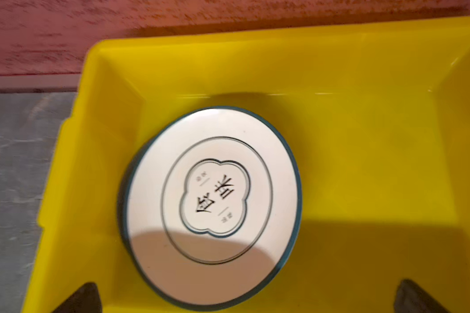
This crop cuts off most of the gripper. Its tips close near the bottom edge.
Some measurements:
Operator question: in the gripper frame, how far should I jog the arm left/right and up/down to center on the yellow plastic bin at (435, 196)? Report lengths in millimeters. right: 186 mm, down: 93 mm
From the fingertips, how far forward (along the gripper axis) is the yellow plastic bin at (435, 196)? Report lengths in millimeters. about 173 mm
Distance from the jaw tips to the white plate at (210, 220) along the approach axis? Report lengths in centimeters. about 16.1 cm
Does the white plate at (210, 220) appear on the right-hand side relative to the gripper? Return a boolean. false
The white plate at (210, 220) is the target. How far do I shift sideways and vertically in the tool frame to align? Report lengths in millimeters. left: 33 mm, down: 112 mm
